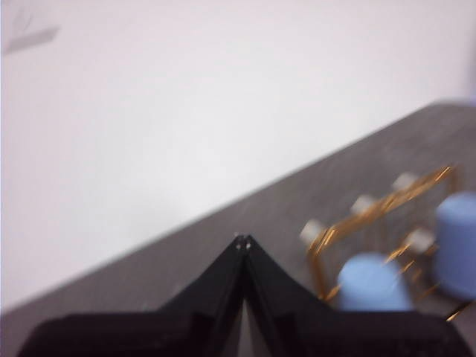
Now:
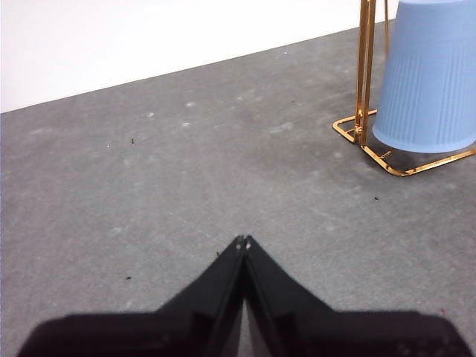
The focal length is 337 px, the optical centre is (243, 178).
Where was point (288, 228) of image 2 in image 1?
out of view
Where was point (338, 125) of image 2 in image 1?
hidden
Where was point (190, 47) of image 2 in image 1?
[162, 223]
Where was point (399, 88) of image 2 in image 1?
hidden
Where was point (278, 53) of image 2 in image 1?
[239, 212]
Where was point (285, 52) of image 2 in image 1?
[244, 211]
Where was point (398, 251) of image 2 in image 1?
out of view
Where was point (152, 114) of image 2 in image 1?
hidden
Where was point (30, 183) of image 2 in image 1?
out of view
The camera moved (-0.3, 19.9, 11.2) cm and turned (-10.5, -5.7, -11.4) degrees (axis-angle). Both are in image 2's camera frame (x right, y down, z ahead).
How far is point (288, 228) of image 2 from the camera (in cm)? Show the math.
Same point in image 1: out of view, so can't triangulate
Estimated depth ≈ 29.2 cm
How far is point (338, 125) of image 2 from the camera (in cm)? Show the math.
Same point in image 1: hidden, so can't triangulate
Estimated depth ≈ 42.0 cm
